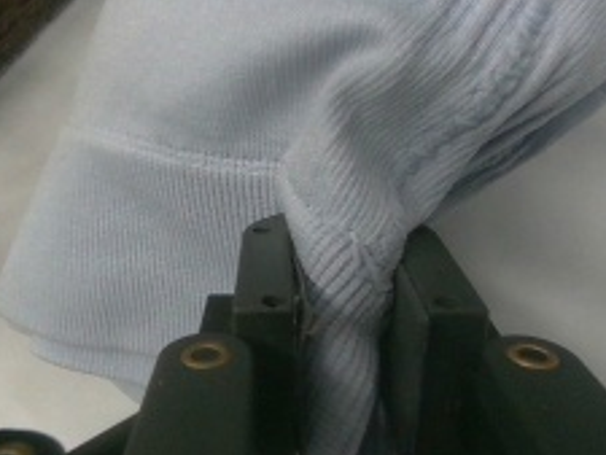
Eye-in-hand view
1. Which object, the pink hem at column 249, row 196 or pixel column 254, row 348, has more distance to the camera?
I don't see the pink hem anywhere in the frame.
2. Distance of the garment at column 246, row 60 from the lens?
~10.2 centimetres
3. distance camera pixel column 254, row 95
~10.4 centimetres
